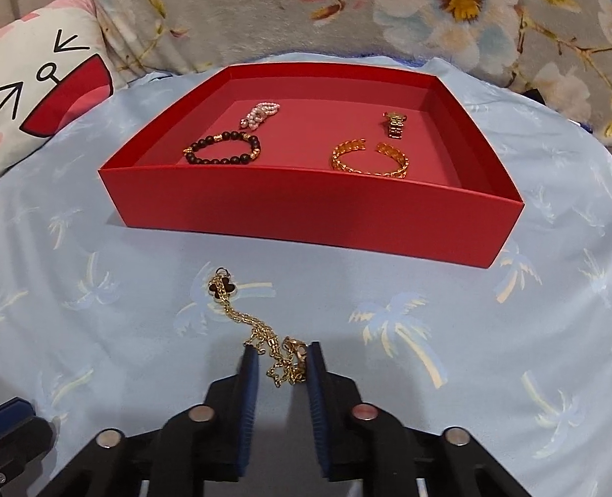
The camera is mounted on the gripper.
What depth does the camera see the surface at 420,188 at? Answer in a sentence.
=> From where the picture was taken, the surface at 420,188 is about 131 millimetres away.
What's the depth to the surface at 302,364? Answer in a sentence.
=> In camera coordinates, the surface at 302,364 has a depth of 122 millimetres.
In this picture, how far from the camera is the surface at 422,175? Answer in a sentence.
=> In this image, the depth of the surface at 422,175 is roughly 221 millimetres.
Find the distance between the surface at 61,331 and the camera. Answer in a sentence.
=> From where the picture was taken, the surface at 61,331 is about 127 millimetres away.
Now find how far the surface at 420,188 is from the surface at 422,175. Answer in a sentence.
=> The surface at 422,175 and the surface at 420,188 are 102 millimetres apart.
